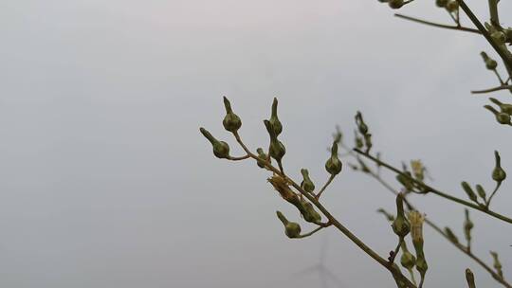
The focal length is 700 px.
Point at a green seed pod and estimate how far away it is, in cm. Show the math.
Pixel: (418, 241)
Endpoints: (414, 210), (422, 278)
Span in pixels = sqrt((422 - 414)**2 + (278 - 210)**2) = 68 px
Physical span ~ 1.8 cm
Distance from the camera = focal length * physical span / span in pixels = 700 * 1.8 / 68 = 18.5 cm
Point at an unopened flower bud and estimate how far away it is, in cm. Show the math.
Pixel: (400, 219)
Endpoints: (399, 193), (401, 238)
Span in pixels = sqrt((401 - 399)**2 + (238 - 193)**2) = 45 px
Physical span ~ 1.1 cm
Distance from the camera = focal length * physical span / span in pixels = 700 * 1.1 / 45 = 17.1 cm
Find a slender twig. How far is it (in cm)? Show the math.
Pixel: (439, 25)
Endpoints: (394, 15), (481, 32)
Span in pixels = sqrt((481 - 394)**2 + (32 - 15)**2) = 89 px
Physical span ~ 2.7 cm
Distance from the camera = focal length * physical span / span in pixels = 700 * 2.7 / 89 = 21.2 cm
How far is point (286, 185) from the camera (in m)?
0.182
